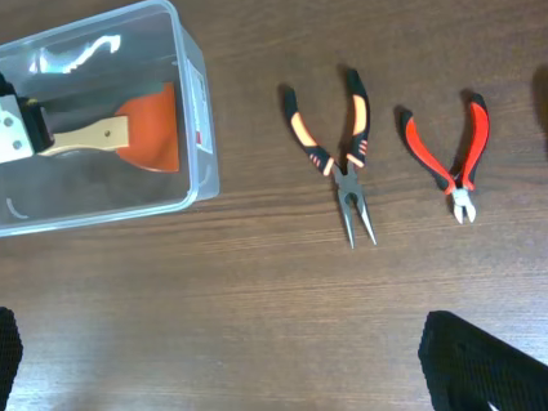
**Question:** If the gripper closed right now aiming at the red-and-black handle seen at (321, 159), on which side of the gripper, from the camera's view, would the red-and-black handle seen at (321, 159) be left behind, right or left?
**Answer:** right

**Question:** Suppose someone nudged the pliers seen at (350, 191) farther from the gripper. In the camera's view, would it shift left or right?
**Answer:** right

